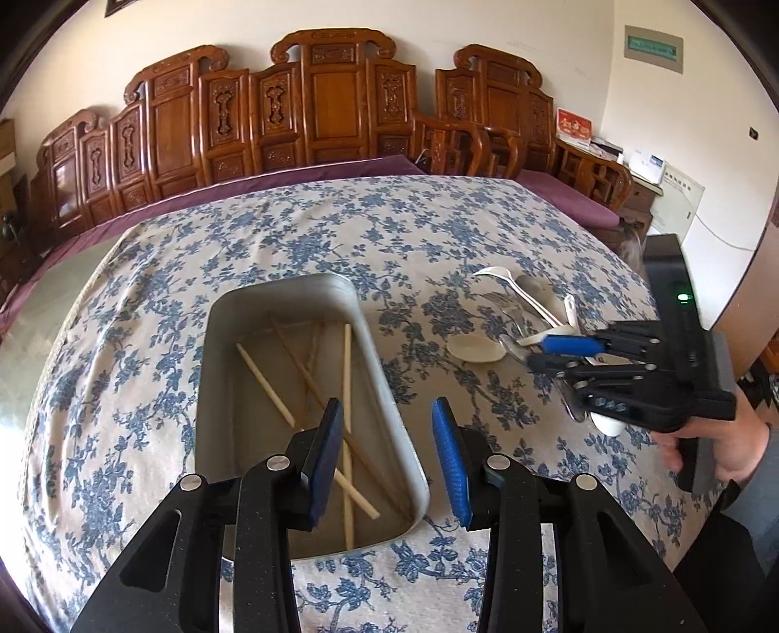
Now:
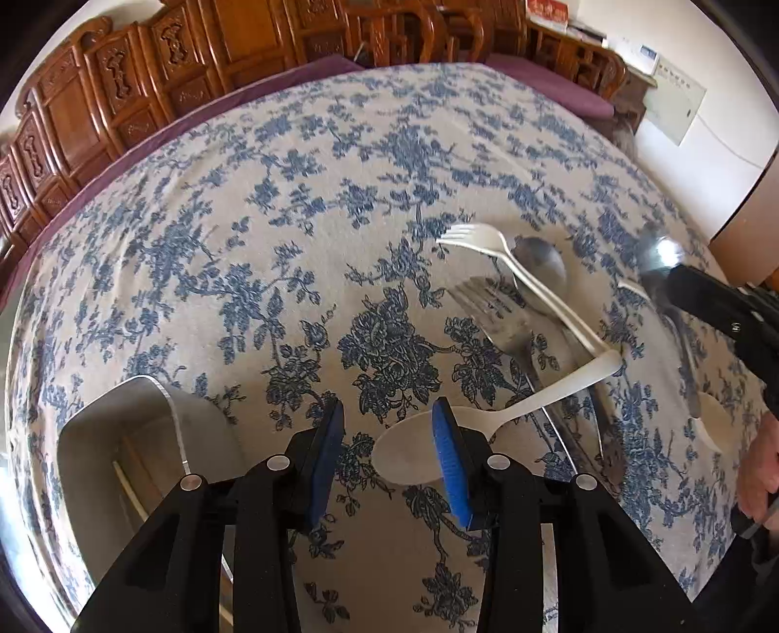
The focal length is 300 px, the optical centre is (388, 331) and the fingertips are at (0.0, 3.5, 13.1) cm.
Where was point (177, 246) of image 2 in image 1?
[312, 248]
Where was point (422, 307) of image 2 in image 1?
[466, 299]
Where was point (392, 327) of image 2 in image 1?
[450, 304]
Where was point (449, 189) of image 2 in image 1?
[482, 253]
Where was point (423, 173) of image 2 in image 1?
[468, 243]
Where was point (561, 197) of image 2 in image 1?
[549, 265]
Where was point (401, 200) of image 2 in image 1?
[456, 254]
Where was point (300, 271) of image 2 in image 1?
[400, 274]
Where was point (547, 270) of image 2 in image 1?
[533, 291]
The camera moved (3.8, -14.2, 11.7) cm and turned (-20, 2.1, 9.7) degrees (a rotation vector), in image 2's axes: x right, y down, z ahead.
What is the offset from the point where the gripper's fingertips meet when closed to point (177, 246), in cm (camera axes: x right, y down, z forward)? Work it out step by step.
In image 1: (312, 248)
Lens distortion: too large to triangulate
Depth ≈ 20.3 cm
Right of the camera ≈ -18.1 cm
Down from the camera ≈ -7.3 cm
From the fingertips = (right, down, depth) − fingertips = (-18.1, -7.3, 20.3) − (0.0, 3.5, 13.1) = (-18.1, -10.8, 7.2) cm
If I closed now, would that point be between the fingertips? no
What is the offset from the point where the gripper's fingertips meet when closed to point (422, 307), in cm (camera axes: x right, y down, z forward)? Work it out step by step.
In image 1: (466, 299)
Lens distortion: small
Corrected for the turn = (466, 299) rotated by (20, -2.1, -9.7) degrees = (446, 172)
Parallax in y = 172 − 307 = -135 px
Pixels from centre = 172 − 331 = -159 px
Depth = (focal length × move down − pixels from centre × move ahead) ÷ parallax = (300 × (-14.2) − (-159) × 11.7) ÷ (-135) = (-4260 − (-1860.3)) ÷ (-135) = -2399.7 ÷ (-135) = 17.8 cm
Right of the camera = (x − centre x) × depth ÷ focal length = (422 − 388) × 17.8 ÷ 300 = 2.0 cm
Down from the camera = (y − centre y) × depth ÷ focal length = (307 − 331) × 17.8 ÷ 300 = -1.4 cm
From the fingertips = (right, down, depth) − fingertips = (2.0, -1.4, 17.8) − (0.0, 3.5, 13.1) = (2.0, -4.9, 4.7) cm
If I closed now, would that point be between the fingertips? no
